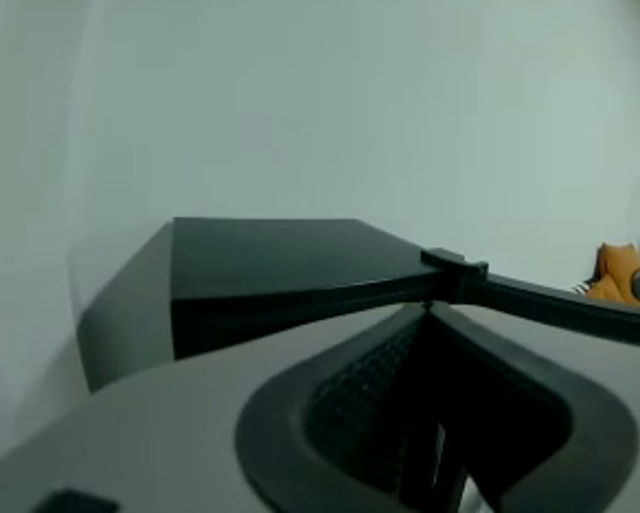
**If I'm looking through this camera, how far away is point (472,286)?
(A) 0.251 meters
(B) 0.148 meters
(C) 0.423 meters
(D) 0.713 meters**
(C) 0.423 meters

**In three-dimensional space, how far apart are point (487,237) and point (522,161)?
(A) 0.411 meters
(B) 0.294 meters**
(B) 0.294 meters

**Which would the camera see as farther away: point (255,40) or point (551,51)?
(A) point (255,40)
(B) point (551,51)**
(B) point (551,51)

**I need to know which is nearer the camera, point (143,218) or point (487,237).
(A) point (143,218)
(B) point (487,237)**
(A) point (143,218)

